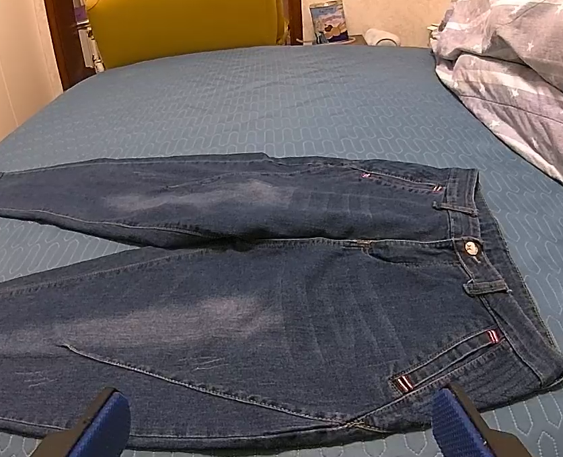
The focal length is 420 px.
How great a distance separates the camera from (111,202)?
1.867ft

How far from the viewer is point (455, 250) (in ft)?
1.363

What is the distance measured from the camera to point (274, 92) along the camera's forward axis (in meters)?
1.030

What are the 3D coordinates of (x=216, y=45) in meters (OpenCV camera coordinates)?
(-0.281, -0.817, 1.679)

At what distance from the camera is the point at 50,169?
729 millimetres

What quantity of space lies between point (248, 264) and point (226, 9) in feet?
4.881

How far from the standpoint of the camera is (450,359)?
0.319 meters

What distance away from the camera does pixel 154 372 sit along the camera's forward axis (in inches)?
13.33

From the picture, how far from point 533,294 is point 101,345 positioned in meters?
0.480

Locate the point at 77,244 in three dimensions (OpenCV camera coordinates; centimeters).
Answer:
(-29.2, 1.6, 53.7)

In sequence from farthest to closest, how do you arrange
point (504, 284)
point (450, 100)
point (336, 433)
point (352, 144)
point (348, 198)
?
point (450, 100) > point (352, 144) > point (348, 198) > point (504, 284) > point (336, 433)

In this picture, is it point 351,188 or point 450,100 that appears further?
point 450,100

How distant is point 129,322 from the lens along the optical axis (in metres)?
0.394

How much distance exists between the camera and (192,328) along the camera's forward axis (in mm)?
377

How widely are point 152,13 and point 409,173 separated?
1465 millimetres

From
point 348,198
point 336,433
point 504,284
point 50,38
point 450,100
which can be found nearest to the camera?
point 336,433

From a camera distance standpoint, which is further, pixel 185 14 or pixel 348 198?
pixel 185 14

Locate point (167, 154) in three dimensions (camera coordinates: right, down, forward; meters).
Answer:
(-0.214, -0.144, 0.752)

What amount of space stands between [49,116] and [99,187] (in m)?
0.730

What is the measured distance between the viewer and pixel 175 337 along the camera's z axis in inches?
14.61

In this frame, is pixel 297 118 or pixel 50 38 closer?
pixel 297 118

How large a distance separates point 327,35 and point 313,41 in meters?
0.138

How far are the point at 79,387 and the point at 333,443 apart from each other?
0.235 m
